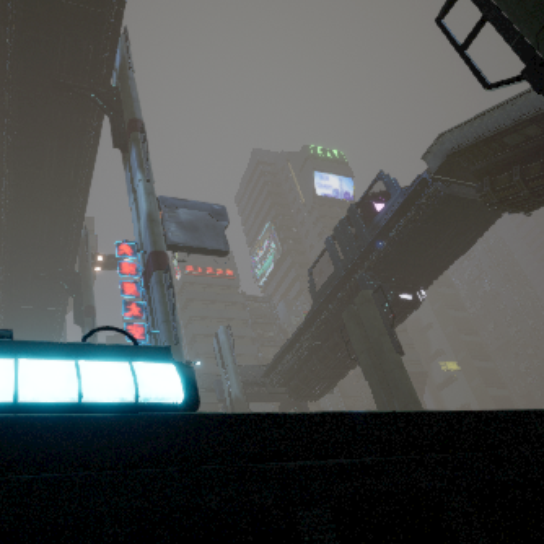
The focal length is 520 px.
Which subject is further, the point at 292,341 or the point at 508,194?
the point at 292,341

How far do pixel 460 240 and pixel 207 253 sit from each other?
1294 cm

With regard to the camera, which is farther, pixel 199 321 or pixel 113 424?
pixel 199 321

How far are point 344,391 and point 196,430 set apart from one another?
7955 centimetres

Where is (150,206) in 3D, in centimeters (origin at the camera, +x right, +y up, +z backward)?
(-547, 285, -2372)

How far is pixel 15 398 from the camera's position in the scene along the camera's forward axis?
2230mm

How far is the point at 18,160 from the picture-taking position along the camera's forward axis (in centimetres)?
3177

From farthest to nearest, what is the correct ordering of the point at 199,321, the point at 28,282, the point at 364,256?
the point at 199,321 > the point at 28,282 > the point at 364,256

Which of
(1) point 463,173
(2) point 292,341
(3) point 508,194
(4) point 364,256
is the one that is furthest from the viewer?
(2) point 292,341

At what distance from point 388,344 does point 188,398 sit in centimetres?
2256

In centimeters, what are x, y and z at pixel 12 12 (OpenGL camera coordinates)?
(-1267, 1240, -2647)

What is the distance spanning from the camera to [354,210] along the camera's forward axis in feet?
99.4

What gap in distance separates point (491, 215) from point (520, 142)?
19.2 feet

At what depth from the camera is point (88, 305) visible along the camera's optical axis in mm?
37336

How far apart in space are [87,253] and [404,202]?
24821 mm

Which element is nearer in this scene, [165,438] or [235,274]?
[165,438]

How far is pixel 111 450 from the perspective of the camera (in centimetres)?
231

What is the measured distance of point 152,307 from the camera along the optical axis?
21.0m

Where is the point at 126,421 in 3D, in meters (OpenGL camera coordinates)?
(-0.72, -0.74, -2.44)

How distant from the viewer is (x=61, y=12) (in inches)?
1055

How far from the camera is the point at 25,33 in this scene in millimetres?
26953

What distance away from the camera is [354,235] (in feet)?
110

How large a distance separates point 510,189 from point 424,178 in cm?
379
